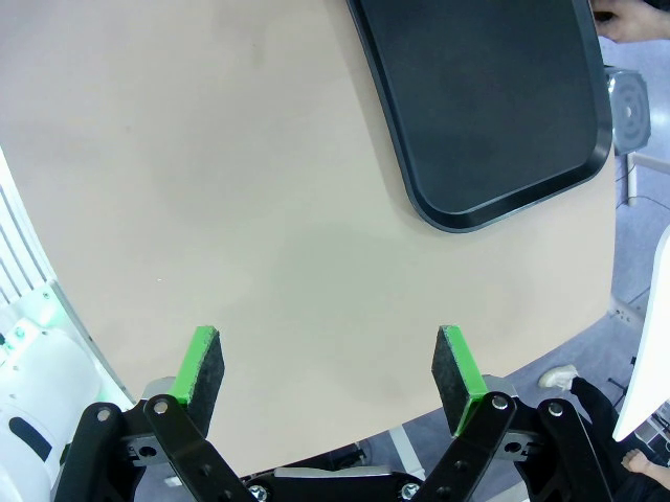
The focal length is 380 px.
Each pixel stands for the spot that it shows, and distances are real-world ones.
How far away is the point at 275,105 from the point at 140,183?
123 millimetres

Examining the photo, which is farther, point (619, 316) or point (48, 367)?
point (619, 316)

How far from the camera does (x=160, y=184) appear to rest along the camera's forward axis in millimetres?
271

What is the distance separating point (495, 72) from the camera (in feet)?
0.94

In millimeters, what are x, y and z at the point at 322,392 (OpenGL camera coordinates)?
(-14, -139, -380)

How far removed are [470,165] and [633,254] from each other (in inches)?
77.83

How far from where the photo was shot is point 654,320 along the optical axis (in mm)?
510

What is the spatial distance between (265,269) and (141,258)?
10.7 centimetres

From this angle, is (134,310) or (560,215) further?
(560,215)

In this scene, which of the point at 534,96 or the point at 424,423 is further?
the point at 424,423

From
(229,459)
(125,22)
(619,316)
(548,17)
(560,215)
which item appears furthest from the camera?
(619,316)

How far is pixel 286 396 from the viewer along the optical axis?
1.221 ft

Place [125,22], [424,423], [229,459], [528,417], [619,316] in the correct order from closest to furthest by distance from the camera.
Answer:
[528,417]
[125,22]
[229,459]
[619,316]
[424,423]

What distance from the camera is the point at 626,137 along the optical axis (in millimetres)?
871

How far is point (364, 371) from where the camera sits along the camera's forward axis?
38.1cm

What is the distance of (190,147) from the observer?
0.27m

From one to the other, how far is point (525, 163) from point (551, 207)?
0.07 metres

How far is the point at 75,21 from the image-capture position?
203mm

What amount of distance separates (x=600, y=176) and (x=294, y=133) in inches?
13.70

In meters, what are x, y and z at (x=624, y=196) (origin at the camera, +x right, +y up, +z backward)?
(1.399, 0.313, -1.437)

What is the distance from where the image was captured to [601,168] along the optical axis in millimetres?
338

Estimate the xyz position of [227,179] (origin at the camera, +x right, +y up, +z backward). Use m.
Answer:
(-0.085, 0.063, -0.282)

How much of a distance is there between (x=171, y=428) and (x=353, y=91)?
268mm
